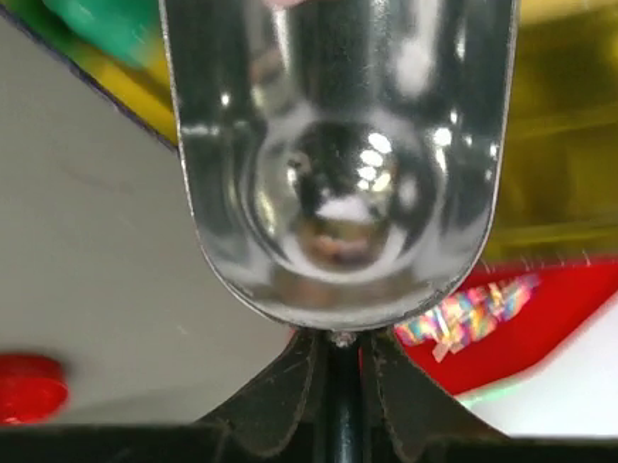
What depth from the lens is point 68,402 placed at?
12.89 inches

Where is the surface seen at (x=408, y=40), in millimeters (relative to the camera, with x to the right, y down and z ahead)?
(18, -34, 99)

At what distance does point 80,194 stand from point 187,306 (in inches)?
3.92

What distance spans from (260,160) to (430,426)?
5.8cm

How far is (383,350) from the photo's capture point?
109 mm

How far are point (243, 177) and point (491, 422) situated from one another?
64.8 centimetres

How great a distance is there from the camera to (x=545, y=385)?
567 millimetres

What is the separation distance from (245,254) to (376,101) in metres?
0.04

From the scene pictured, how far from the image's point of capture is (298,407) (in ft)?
0.28

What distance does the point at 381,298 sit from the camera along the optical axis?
0.363 ft

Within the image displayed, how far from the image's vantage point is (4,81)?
0.16 m

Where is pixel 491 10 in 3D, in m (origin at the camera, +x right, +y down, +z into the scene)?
(0.031, -0.038, 0.094)

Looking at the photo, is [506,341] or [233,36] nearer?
[233,36]

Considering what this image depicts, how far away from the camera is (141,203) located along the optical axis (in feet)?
0.71

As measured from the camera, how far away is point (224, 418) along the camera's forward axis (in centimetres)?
8.0

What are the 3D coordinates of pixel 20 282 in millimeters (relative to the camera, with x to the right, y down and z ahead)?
(-113, 20, 229)

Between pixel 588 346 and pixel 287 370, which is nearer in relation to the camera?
pixel 287 370

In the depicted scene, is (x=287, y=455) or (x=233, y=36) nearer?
(x=287, y=455)

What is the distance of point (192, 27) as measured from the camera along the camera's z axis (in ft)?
0.32

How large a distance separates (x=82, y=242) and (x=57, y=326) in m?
0.06

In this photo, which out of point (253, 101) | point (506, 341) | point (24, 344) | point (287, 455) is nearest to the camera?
point (287, 455)

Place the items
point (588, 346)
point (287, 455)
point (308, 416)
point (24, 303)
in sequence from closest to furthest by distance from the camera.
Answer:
1. point (287, 455)
2. point (308, 416)
3. point (24, 303)
4. point (588, 346)

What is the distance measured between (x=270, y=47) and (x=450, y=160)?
4.0cm
